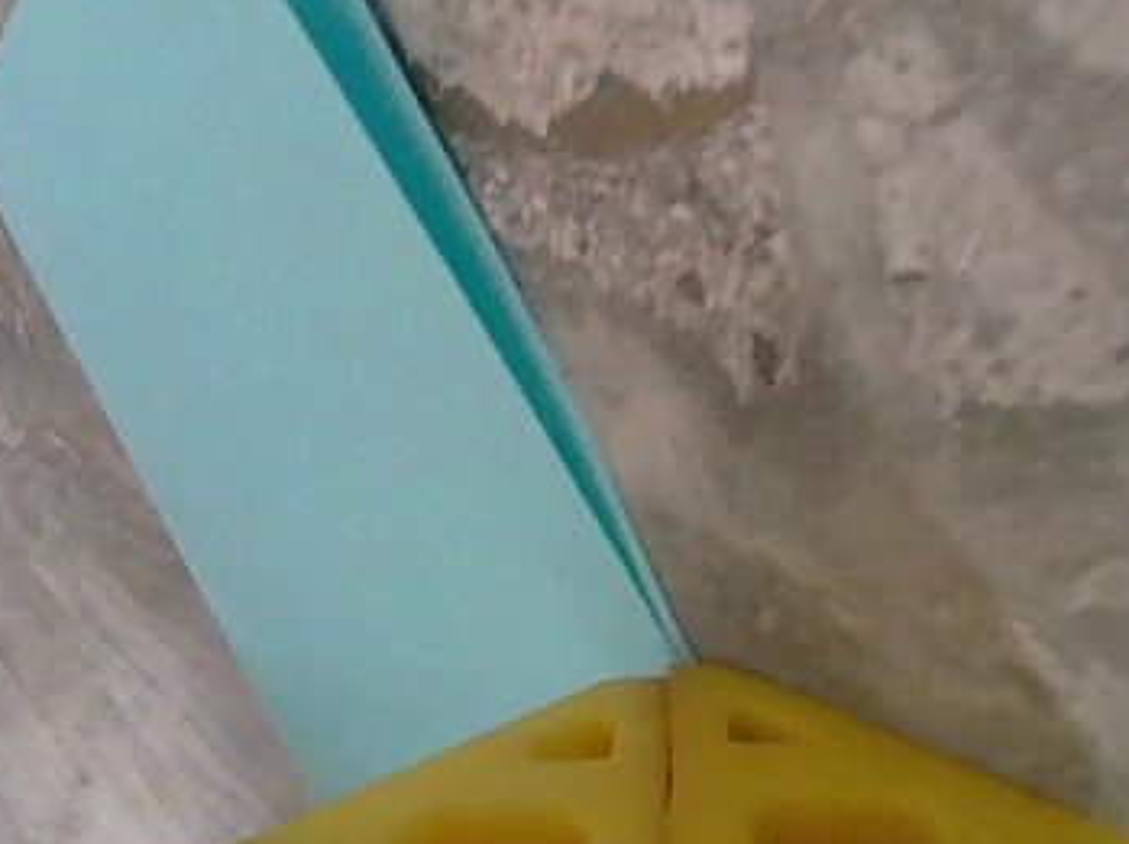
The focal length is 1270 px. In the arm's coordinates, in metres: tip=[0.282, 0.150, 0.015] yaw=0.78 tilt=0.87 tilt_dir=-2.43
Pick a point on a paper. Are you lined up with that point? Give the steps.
Paper: at (360, 483)
Spot straight below the gripper: (694, 718)
Gap right in the image: about -0.046 m
Gap up in the image: about 0.000 m
Image right, in the arm's axes = (cos(yaw), sin(yaw)) = (cos(0.78), sin(0.78)) = (0.711, 0.703)
Image up, in the arm's axes = (-sin(yaw), cos(yaw)) = (-0.703, 0.711)
Move = gap right * image right + gap up * image up = -0.046 * (0.711, 0.703) + 0.000 * (-0.703, 0.711) = (-0.033, -0.032) m
Goal = tip + move = (0.282, 0.150) + (-0.033, -0.032) = (0.249, 0.118) m
Length of the move = sqrt((-0.033)^2 + (-0.032)^2) = 0.046 m
Lined up (within 0.02 m)? 0.046 >= 0.02, so no
